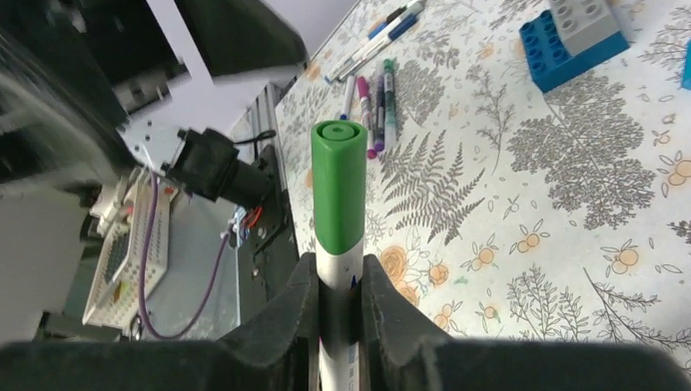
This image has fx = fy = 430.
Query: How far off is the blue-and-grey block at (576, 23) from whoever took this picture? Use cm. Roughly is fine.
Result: 30 centimeters
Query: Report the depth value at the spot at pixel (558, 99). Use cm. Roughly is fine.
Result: 33 centimeters
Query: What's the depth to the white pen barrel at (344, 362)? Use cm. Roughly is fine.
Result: 13 centimeters
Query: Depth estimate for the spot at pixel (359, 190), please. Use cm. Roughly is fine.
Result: 10 centimeters
